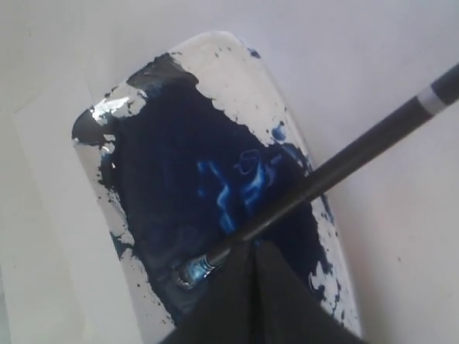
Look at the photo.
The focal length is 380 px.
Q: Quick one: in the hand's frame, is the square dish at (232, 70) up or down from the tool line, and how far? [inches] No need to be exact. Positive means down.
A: -2
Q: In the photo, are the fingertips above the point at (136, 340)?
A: yes
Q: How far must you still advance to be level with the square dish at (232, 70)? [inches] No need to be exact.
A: 5
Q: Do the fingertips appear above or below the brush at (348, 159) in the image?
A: below
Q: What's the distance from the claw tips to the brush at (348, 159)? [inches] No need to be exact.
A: 3
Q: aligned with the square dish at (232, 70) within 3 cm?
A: no
